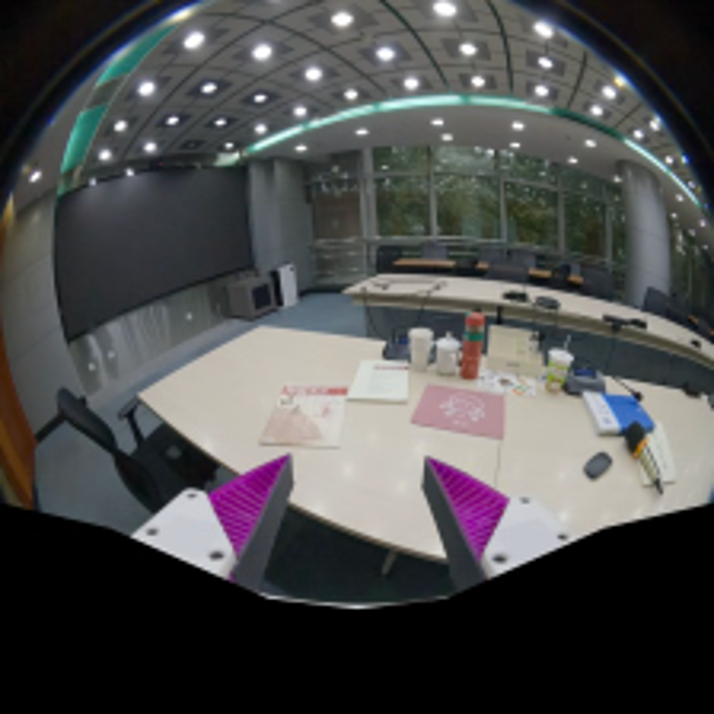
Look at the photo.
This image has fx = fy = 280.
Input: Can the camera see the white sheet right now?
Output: yes
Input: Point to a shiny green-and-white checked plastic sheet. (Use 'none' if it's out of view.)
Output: none
